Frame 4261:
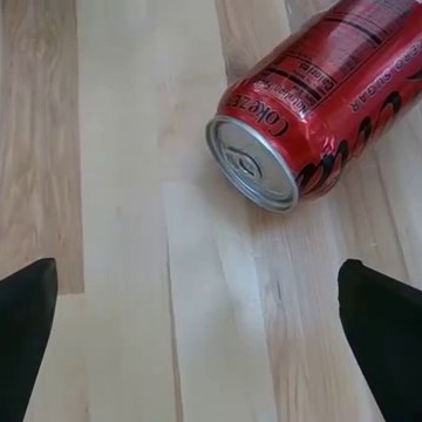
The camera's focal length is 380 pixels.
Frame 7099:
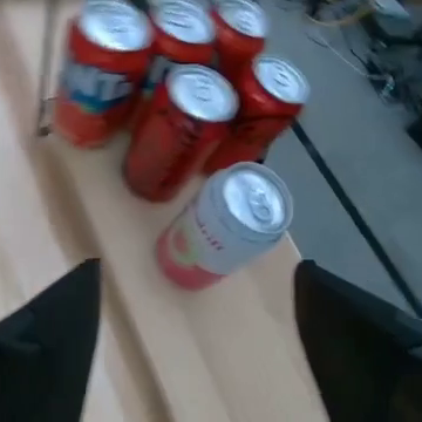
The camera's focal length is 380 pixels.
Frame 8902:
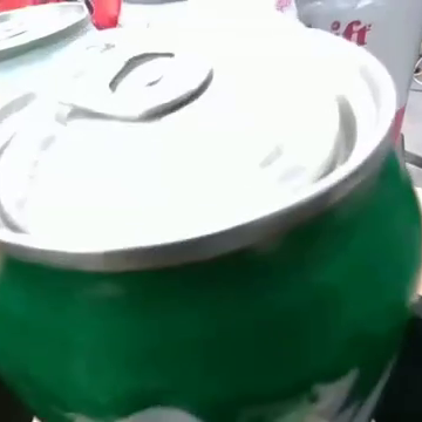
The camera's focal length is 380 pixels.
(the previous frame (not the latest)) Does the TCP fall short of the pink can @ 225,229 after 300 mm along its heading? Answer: No
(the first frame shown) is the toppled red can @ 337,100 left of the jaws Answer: No
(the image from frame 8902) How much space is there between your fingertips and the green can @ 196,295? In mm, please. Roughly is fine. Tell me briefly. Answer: 60 mm, roughly.
